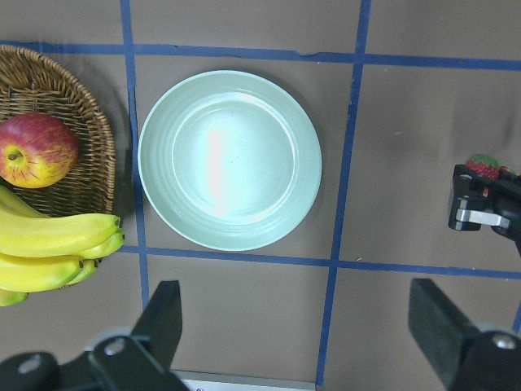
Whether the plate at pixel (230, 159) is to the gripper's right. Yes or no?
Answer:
no
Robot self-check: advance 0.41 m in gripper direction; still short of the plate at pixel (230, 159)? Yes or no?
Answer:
no
